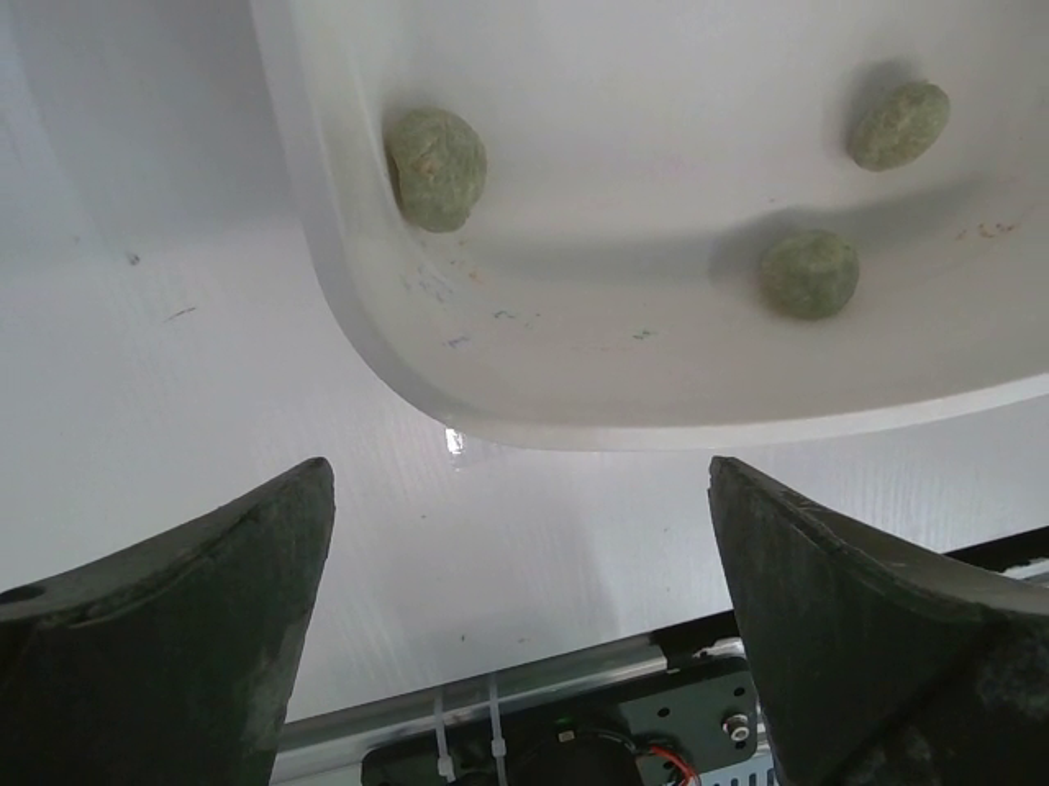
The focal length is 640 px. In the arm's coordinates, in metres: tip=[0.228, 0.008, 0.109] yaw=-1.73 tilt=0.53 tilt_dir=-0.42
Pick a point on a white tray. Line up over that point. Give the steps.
White tray: at (664, 135)
Going straight down, the gripper lands at: (510, 441)
Gap right in the picture ≈ 0.064 m
Gap up in the picture ≈ 0.075 m
Picture right, in the arm's axes = (cos(yaw), sin(yaw)) = (cos(-1.73), sin(-1.73)) = (-0.159, -0.987)
Picture up, in the arm's axes = (-sin(yaw), cos(yaw)) = (0.987, -0.159)
Move = gap right × picture right + gap up × picture up = 0.064 × (-0.159, -0.987) + 0.075 × (0.987, -0.159) = (0.064, -0.075) m
Target = tip + move = (0.228, 0.008) + (0.064, -0.075) = (0.292, -0.067) m
Distance to move = √(0.064² + (-0.075)²) = 0.099 m
Lined up already (within 0.02 m)? 0.099 ≥ 0.02, so no
